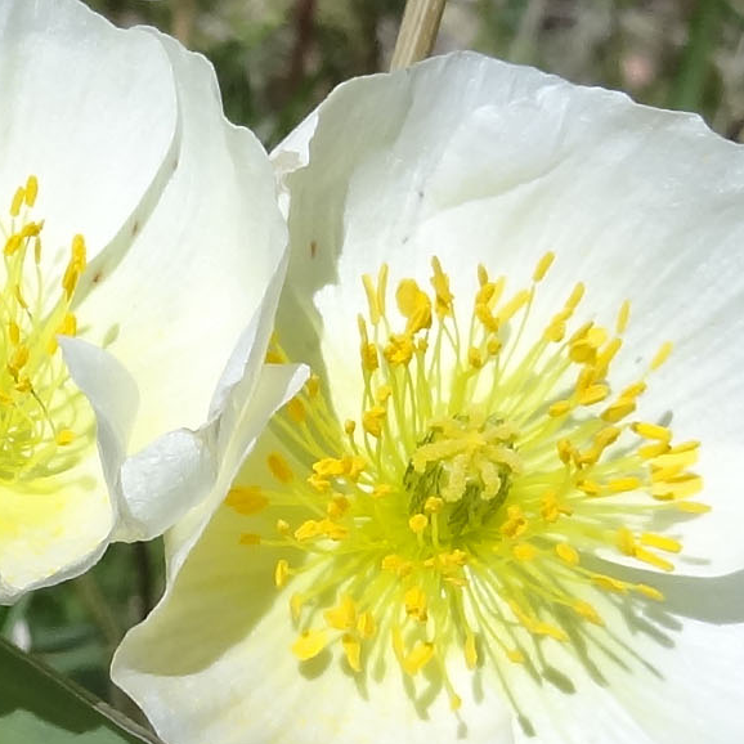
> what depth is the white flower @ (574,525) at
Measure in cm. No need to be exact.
Roughly 13 centimeters.
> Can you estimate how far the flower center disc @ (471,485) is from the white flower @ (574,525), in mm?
~6 millimeters
